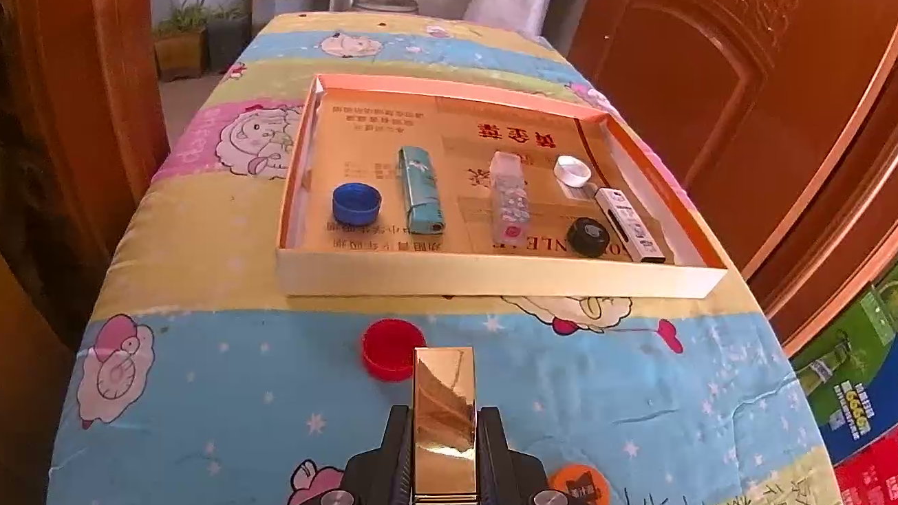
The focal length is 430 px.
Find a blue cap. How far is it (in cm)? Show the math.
Position in the image: (358, 202)
Edges: (332, 204), (380, 204)
Size in the image = 380 - 332 = 48 px
Physical size ≈ 2.9 cm
Distance = focal length · physical size / size in the image = 430 · 2.9 / 48 = 26.0 cm
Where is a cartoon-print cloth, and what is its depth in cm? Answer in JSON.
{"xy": [223, 398], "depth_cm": 17.2}
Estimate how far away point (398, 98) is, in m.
0.343
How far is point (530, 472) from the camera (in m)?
0.092
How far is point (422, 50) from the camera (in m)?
0.487
